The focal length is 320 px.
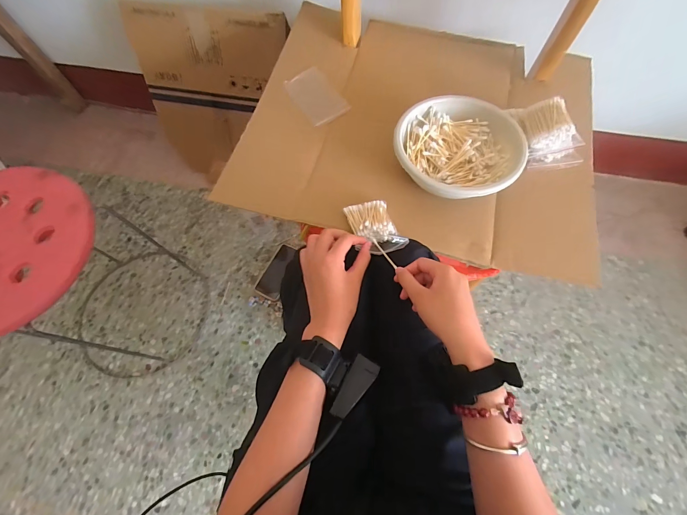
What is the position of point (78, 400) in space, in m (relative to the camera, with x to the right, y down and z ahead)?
(-0.673, 0.363, 0.814)

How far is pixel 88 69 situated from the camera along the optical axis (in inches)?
45.78

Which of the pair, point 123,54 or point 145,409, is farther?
point 123,54

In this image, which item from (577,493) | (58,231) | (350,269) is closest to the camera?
(350,269)

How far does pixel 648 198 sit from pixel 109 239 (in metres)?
1.665

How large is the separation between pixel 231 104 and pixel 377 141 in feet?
1.789

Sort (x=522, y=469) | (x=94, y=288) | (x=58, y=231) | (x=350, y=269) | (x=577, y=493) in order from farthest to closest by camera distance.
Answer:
(x=94, y=288), (x=577, y=493), (x=58, y=231), (x=350, y=269), (x=522, y=469)

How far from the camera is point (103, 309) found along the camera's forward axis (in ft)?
3.001

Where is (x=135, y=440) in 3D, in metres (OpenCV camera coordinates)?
(-0.505, 0.443, 0.776)

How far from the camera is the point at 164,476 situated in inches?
29.49

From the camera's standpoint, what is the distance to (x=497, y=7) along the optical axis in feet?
2.374

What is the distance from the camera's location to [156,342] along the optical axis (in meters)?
0.875

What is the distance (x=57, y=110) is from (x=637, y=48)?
88.19 inches

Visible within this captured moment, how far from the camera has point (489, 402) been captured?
287 mm

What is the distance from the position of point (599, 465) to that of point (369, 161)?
34.31 inches

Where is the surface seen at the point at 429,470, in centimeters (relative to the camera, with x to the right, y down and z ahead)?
(9.3, 23.0, 34.5)

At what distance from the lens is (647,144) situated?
125.8 cm

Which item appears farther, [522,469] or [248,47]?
[248,47]

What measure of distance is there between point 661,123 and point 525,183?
45.73 inches

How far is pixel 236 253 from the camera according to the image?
97.6 centimetres

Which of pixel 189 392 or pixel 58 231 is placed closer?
pixel 58 231

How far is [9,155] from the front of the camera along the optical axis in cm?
110.8

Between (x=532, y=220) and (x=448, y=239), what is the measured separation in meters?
0.138
